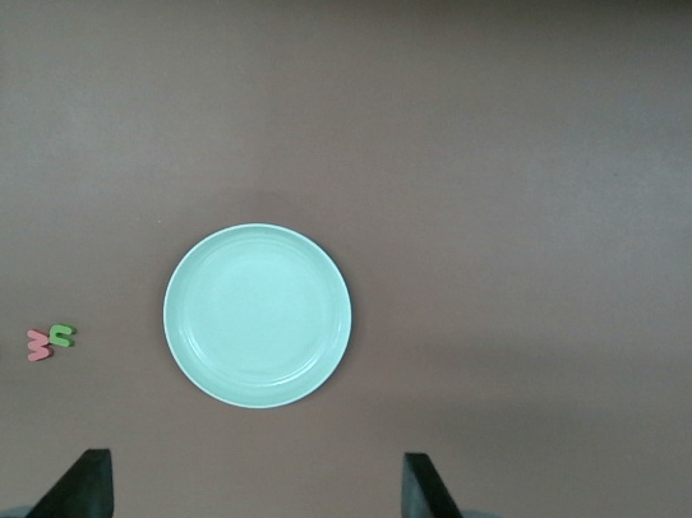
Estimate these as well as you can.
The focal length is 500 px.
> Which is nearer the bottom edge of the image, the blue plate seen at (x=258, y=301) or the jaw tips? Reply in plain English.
The jaw tips are nearer the bottom of the image than the blue plate seen at (x=258, y=301).
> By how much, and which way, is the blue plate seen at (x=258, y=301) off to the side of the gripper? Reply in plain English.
Something like 1.0 inches left.
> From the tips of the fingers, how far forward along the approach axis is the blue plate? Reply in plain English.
Around 14.9 inches forward.
